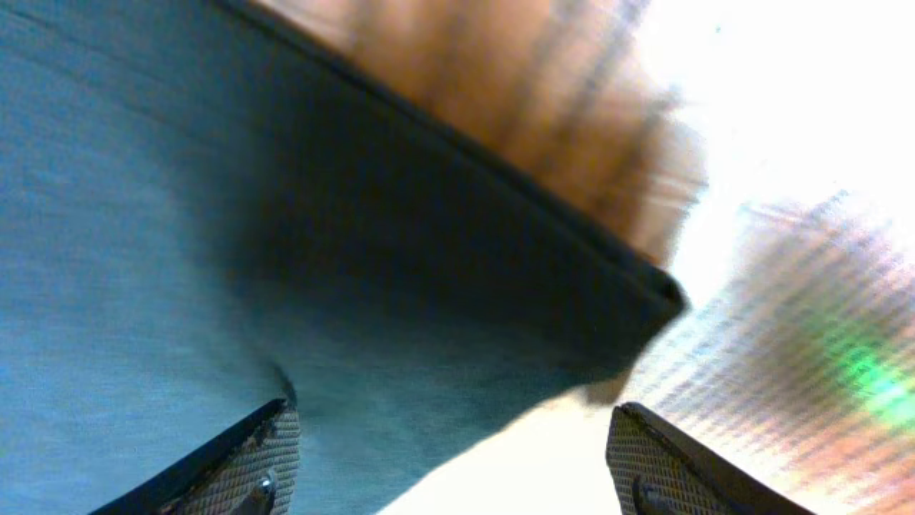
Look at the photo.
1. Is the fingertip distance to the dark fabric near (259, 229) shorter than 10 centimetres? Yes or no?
yes
